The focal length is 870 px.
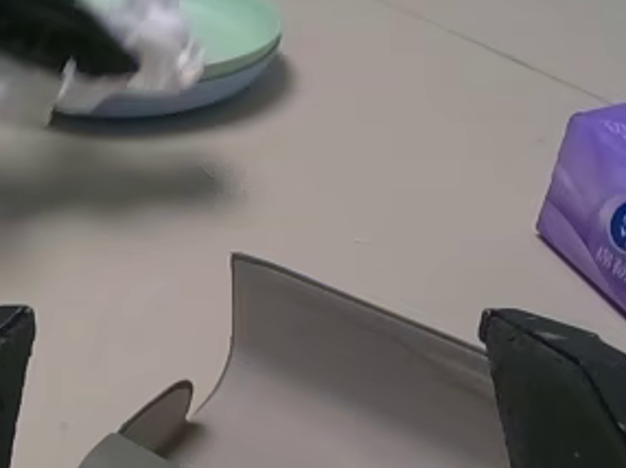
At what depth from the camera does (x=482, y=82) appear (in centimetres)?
54.7

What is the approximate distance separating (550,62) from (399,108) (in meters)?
0.144

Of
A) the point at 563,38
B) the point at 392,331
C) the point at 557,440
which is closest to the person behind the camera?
the point at 557,440

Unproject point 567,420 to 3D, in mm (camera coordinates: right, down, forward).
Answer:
(29, 22, 105)

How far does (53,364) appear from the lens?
0.917ft

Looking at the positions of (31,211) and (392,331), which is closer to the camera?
(392,331)

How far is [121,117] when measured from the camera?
0.443 meters

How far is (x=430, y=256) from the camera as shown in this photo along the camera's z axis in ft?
1.219

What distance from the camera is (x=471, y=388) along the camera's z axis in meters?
0.245

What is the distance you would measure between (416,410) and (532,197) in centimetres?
19.5

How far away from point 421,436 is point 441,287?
0.099 metres

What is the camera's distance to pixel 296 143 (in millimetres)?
445

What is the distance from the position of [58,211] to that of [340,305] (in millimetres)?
162

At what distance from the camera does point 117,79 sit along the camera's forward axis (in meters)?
0.327

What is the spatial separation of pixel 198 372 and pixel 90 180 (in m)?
0.137

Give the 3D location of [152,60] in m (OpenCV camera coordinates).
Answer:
(-0.062, -0.068, 0.333)

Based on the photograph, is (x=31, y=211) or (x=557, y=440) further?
(x=31, y=211)

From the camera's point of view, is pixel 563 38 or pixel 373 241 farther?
pixel 563 38

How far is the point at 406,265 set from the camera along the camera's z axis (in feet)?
1.194

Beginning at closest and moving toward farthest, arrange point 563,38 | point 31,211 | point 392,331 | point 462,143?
point 392,331 → point 31,211 → point 462,143 → point 563,38

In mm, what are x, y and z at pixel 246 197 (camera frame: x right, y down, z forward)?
(-30, -17, 392)

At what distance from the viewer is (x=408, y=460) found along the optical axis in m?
0.266
